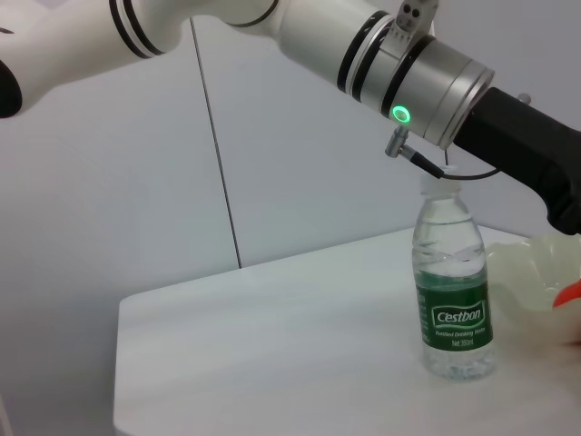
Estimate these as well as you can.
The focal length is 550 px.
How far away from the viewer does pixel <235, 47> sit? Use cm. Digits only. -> 85.2
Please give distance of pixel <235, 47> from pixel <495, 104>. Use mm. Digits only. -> 561
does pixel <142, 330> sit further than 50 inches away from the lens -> No
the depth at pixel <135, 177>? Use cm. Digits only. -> 84.6
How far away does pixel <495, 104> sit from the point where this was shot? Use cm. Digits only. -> 37.5
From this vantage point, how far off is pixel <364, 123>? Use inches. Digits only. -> 36.9
